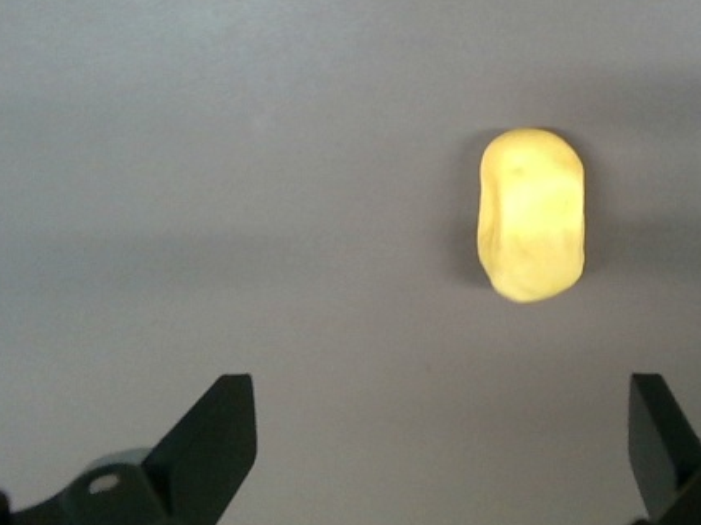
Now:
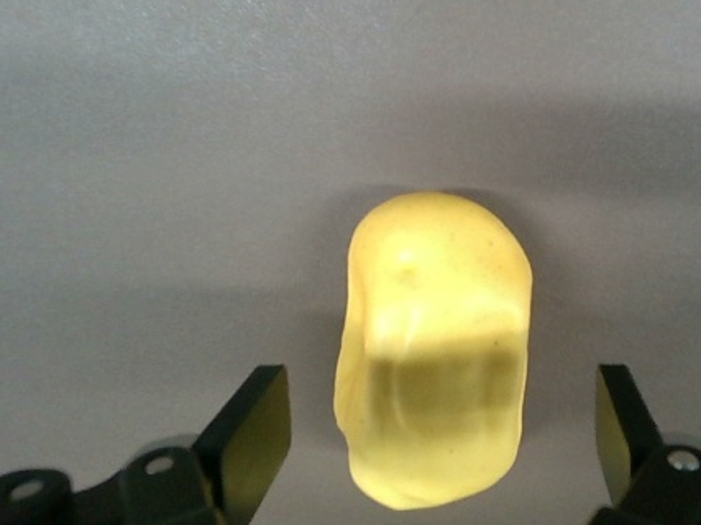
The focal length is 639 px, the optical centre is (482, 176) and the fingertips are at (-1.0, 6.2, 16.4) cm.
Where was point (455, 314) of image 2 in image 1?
[544, 190]
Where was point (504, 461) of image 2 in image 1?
[577, 270]
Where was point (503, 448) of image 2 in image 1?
[575, 263]
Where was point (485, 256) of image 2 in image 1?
[558, 158]
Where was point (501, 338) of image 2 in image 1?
[569, 200]
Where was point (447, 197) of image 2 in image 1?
[536, 130]
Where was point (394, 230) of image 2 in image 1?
[507, 149]
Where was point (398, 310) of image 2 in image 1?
[514, 189]
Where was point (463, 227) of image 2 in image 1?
[546, 144]
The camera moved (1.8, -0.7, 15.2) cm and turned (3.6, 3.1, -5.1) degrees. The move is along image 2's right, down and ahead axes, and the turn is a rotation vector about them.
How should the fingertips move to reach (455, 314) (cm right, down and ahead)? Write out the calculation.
Match in image 1: (544, 190)
Lens distortion: small
Without the rotation = (544, 190) rotated by (-3.6, -3.1, 5.1) degrees = (506, 234)
Disparity in y = 234 - 314 = -80 px
Pixels from centre = 234 - 176 = 58 px
Depth = (focal length · move down - pixels from centre · move ahead) / disparity = (639 · (-0.7) - 58 · 15.2) / (-80) = (-447.3 - 881.6) / (-80) = -1328.9 / (-80) = 16.6 cm
Right of the camera = (x - centre x) · depth / focal length = (455 - 482) · 16.6 / 639 = -0.7 cm
Down from the camera = (y - centre y) · depth / focal length = (314 - 176) · 16.6 / 639 = 3.6 cm
From the fingertips = (right, down, depth) - fingertips = (-0.7, 3.6, 16.6) - (-1.0, 6.2, 16.4) = (0.3, -2.6, 0.2) cm
Between the fingers? no
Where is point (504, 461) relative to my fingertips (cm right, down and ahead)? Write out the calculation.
Match in image 1: (577, 270)
Lens distortion: small
Without the rotation = (577, 270) rotated by (-3.6, -3.1, 5.1) degrees = (532, 317)
Disparity in y = 317 - 461 = -144 px
Pixels from centre = 317 - 176 = 141 px
Depth = (focal length · move down - pixels from centre · move ahead) / disparity = (639 · (-0.7) - 141 · 15.2) / (-144) = (-447.3 - 2143.2) / (-144) = -2590.5 / (-144) = 18.0 cm
Right of the camera = (x - centre x) · depth / focal length = (504 - 482) · 18.0 / 639 = 0.6 cm
Down from the camera = (y - centre y) · depth / focal length = (461 - 176) · 18.0 / 639 = 8.0 cm
From the fingertips = (right, down, depth) - fingertips = (0.6, 8.0, 18.0) - (-1.0, 6.2, 16.4) = (1.6, 1.8, 1.6) cm
Between the fingers? no
